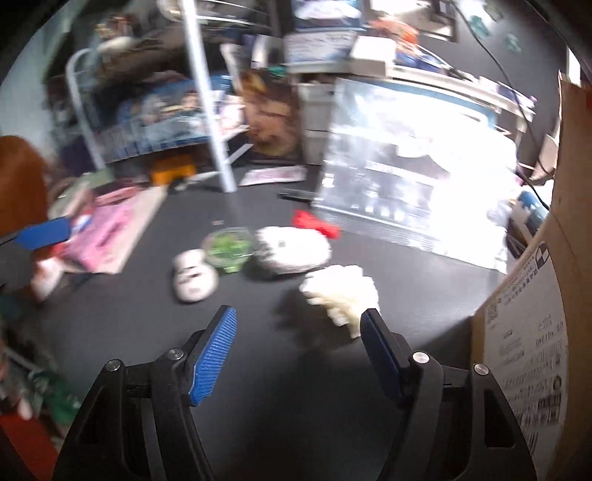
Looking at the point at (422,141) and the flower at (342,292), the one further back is the point at (422,141).
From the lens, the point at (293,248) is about 17.2 cm away.
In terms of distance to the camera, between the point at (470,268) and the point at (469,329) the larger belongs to the point at (470,268).
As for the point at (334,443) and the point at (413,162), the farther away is the point at (413,162).
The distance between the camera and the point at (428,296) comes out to 16.1 cm.
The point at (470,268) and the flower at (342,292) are 14.5 cm apart.
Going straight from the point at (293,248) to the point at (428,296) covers 11.7 cm.
